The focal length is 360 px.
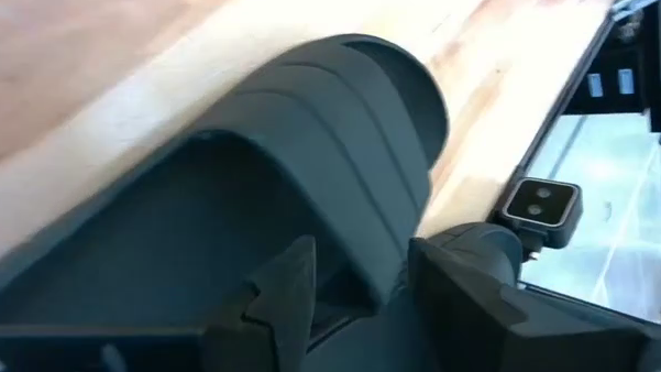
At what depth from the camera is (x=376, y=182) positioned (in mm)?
151

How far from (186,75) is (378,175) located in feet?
0.30

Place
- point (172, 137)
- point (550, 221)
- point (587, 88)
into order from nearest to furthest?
1. point (172, 137)
2. point (550, 221)
3. point (587, 88)

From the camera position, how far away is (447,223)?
27.1 cm

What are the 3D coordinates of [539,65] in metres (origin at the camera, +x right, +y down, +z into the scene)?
(0.198, -0.114, 0.335)

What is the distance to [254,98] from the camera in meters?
0.14

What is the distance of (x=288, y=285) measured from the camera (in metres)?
0.07

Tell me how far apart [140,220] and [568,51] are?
0.42m

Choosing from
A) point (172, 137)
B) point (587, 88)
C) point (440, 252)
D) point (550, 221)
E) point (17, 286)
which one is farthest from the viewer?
point (587, 88)

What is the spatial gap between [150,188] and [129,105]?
1.33 inches

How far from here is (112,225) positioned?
0.14 metres

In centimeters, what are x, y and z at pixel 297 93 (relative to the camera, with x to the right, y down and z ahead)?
(-1.3, -3.6, 13.8)

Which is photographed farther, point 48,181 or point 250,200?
point 250,200

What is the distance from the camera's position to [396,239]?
15.9 centimetres

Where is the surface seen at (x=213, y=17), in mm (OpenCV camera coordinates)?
(-52, -75, 157)

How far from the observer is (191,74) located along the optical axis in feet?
0.50

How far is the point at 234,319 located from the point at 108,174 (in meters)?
0.11

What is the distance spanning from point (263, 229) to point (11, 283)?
0.09 meters

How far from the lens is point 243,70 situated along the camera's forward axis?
0.557ft

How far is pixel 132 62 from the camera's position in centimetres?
13.8

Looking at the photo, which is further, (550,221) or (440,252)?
(550,221)

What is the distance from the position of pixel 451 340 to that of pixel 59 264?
5.33 inches
